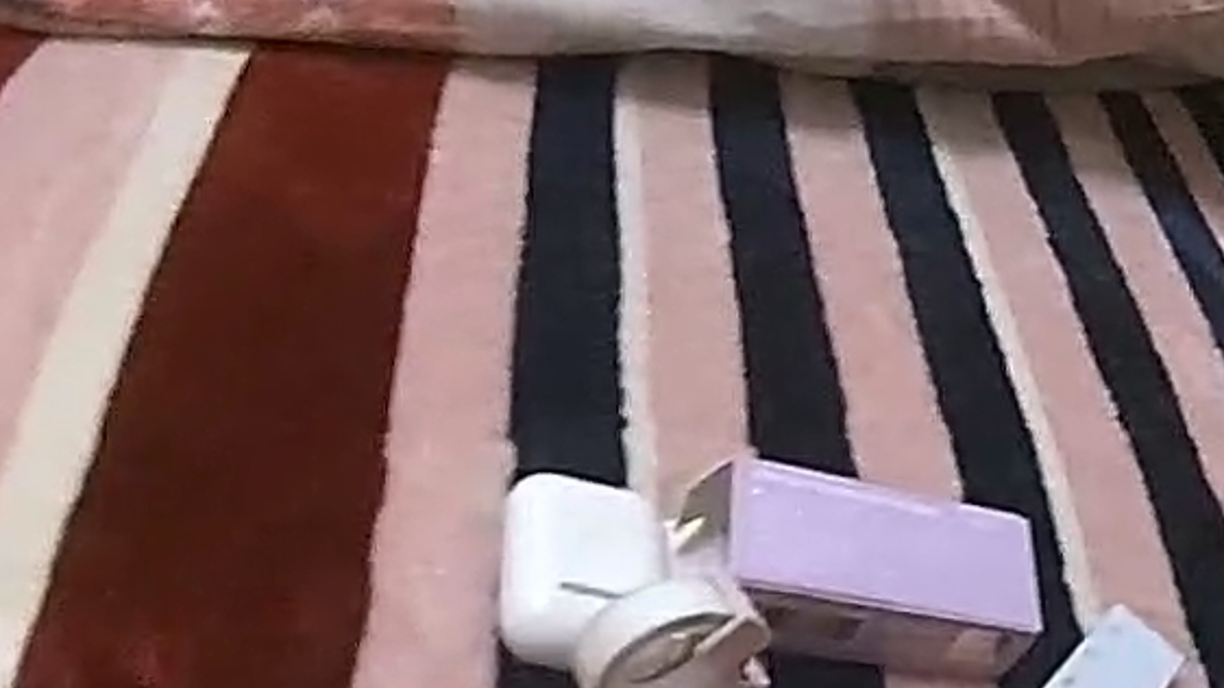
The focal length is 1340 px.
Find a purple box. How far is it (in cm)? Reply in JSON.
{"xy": [878, 575], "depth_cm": 32.8}
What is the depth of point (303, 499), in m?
0.324
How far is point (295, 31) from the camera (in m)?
0.464
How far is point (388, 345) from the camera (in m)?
0.373
